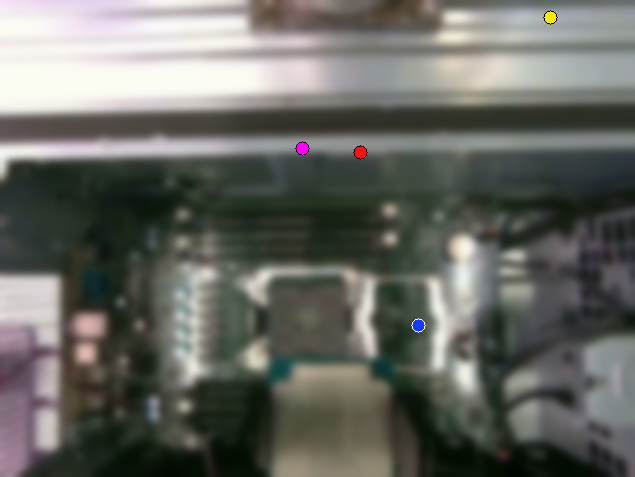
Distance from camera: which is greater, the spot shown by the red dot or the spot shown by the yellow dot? the spot shown by the yellow dot
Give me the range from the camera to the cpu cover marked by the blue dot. 12.5 inches
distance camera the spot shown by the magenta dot 6.9 inches
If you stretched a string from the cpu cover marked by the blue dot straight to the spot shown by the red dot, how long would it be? 7.1 inches
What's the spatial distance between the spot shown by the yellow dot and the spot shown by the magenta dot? 11.6 inches
